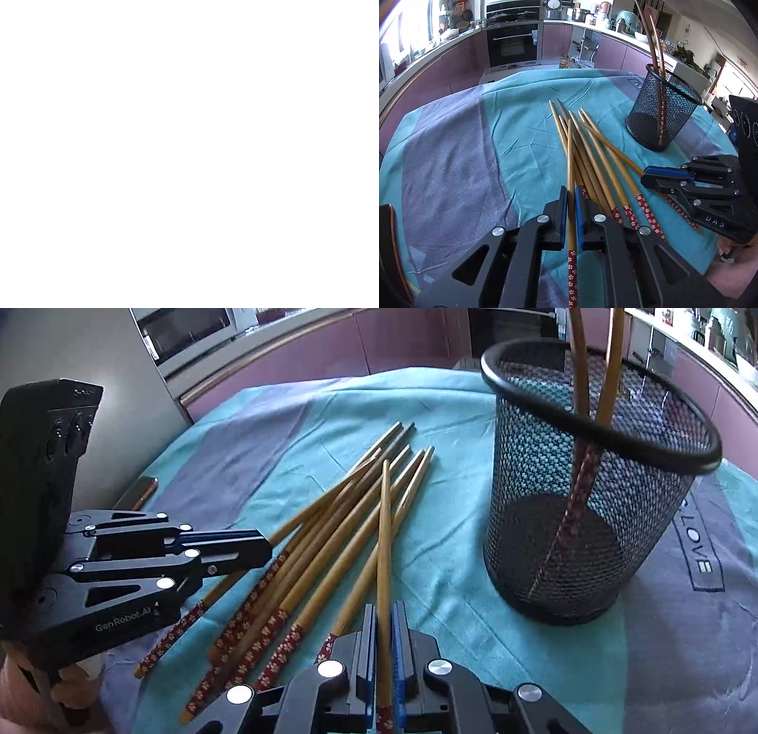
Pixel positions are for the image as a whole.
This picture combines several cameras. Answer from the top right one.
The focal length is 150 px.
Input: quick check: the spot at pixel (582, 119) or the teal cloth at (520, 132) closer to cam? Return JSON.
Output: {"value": "teal cloth at (520, 132)"}
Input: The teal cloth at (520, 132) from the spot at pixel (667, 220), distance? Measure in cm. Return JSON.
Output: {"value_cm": 20.2}
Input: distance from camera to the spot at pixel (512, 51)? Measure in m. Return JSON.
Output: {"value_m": 1.656}
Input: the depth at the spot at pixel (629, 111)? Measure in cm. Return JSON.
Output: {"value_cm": 22.8}
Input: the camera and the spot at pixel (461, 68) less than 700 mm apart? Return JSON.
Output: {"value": false}
